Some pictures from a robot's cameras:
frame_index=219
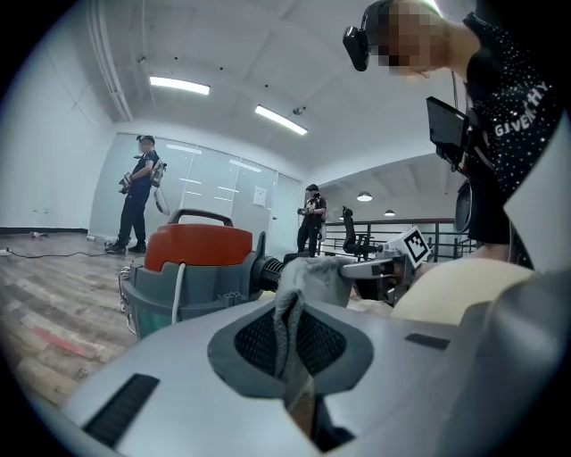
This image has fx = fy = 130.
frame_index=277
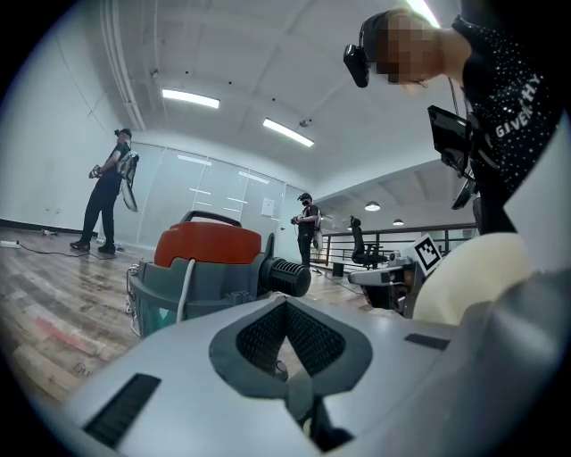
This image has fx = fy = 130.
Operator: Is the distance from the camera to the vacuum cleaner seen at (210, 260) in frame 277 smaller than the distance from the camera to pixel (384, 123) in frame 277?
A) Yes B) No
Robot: A
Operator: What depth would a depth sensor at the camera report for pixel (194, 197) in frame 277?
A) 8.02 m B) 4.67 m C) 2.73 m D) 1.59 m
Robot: C
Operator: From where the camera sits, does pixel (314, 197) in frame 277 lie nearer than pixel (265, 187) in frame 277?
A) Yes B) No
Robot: B
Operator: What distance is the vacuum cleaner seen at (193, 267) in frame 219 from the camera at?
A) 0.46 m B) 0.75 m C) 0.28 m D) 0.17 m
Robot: D
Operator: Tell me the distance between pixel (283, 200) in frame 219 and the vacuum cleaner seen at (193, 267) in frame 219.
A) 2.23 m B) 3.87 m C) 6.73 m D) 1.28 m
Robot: B
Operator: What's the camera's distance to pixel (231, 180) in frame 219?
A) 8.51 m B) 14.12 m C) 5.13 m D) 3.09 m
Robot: D
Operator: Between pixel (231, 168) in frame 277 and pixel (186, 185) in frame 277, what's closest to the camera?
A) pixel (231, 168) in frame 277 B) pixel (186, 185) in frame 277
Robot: B
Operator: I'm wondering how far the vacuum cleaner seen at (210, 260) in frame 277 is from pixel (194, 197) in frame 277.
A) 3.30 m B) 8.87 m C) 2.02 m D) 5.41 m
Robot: A
